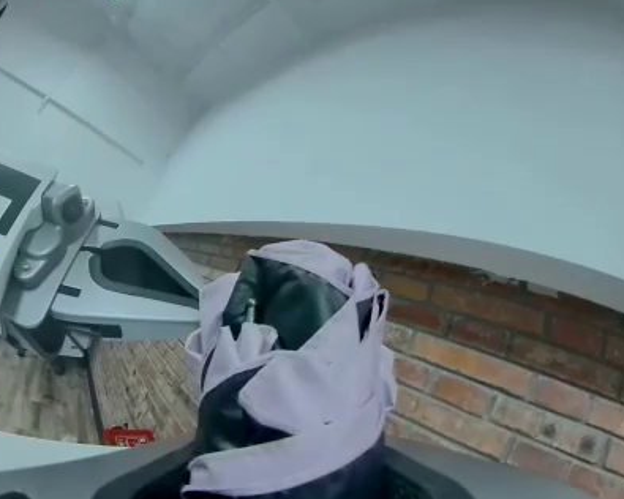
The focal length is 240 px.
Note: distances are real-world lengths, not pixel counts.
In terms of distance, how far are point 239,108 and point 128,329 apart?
1880mm

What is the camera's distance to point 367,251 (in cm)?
61.8

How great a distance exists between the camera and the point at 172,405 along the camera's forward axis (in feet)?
2.183

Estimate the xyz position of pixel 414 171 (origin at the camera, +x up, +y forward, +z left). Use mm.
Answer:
(169, 501, -215)

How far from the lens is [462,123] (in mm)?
509

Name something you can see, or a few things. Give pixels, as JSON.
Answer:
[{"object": "folded umbrella", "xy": [294, 363]}]

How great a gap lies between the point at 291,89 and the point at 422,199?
111.7 centimetres

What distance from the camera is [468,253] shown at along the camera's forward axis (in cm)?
39.9

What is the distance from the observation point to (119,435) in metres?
0.514

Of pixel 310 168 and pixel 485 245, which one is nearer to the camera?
pixel 485 245

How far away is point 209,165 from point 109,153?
159.6 centimetres

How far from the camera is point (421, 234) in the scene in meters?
0.427

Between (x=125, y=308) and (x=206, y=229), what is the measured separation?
98.7cm

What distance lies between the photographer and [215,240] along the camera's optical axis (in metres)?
1.078

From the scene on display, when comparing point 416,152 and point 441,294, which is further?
point 416,152

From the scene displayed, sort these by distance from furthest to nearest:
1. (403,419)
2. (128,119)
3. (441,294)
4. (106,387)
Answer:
1. (128,119)
2. (106,387)
3. (441,294)
4. (403,419)

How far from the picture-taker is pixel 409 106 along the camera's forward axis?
632mm

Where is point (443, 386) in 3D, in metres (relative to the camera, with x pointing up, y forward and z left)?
(-0.236, 0.368, -0.251)
